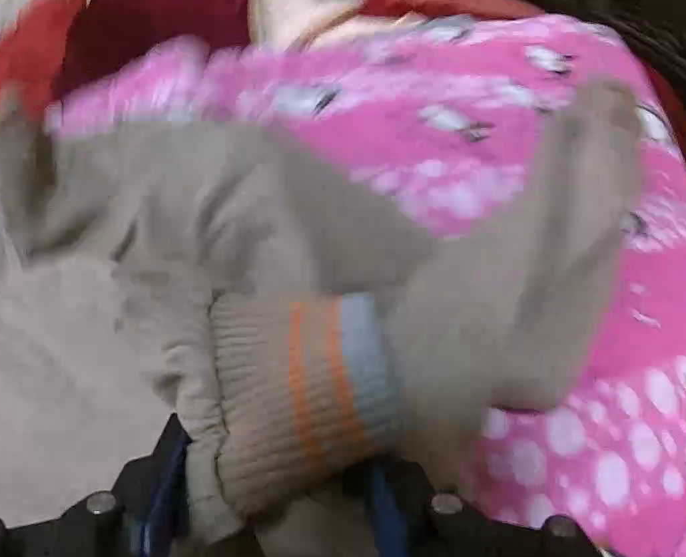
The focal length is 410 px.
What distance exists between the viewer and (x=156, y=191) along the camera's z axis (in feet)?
0.514

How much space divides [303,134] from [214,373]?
0.197m

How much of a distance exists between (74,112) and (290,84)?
0.818 ft

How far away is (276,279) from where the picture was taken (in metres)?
0.149

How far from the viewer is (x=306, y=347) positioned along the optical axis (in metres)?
0.107

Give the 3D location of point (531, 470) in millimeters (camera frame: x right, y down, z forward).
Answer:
(89, 82, 155)

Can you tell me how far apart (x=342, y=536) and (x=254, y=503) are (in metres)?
0.028

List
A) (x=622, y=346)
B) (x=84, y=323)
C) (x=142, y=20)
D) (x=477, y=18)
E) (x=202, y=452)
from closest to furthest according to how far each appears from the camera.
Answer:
(x=202, y=452)
(x=84, y=323)
(x=622, y=346)
(x=477, y=18)
(x=142, y=20)

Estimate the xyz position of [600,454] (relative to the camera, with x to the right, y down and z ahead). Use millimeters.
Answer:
(123, 74, 148)

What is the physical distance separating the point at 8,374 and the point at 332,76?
312mm

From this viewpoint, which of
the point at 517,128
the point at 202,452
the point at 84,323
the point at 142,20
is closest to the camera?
the point at 202,452

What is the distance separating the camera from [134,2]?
1.658ft

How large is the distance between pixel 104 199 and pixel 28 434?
0.400 feet

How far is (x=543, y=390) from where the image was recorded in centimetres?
15.9

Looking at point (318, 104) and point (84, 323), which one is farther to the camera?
point (318, 104)

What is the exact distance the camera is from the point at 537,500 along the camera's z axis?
0.478ft

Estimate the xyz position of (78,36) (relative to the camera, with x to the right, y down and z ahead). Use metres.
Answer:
(-0.450, -0.466, 0.533)

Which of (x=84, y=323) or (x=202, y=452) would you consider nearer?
(x=202, y=452)

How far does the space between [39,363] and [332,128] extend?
220 mm

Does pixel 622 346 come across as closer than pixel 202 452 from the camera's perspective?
No

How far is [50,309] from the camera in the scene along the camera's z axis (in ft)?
0.508

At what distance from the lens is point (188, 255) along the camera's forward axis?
0.157m

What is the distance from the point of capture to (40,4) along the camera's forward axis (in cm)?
51.3
